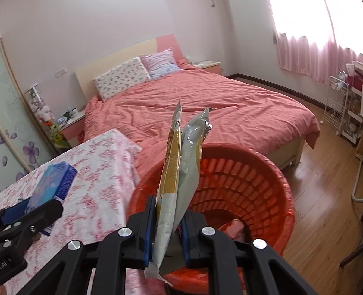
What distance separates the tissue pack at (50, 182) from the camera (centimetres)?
11.2

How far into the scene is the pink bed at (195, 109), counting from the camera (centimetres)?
107.5

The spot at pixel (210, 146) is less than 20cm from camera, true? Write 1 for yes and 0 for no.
0

